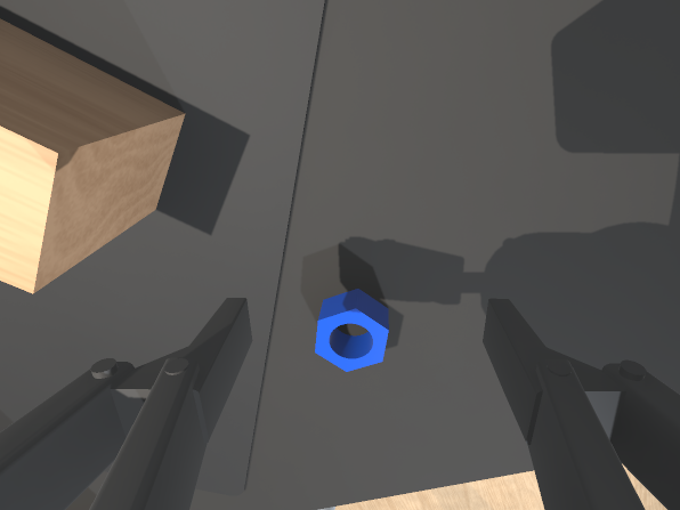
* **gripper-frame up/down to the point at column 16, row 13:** 85 mm up
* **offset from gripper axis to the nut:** 10 mm to the left; 57 mm down
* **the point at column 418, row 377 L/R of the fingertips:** Right
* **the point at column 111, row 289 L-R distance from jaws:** 125 mm to the left
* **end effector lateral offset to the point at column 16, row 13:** 127 mm to the left
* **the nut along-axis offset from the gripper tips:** 63 mm
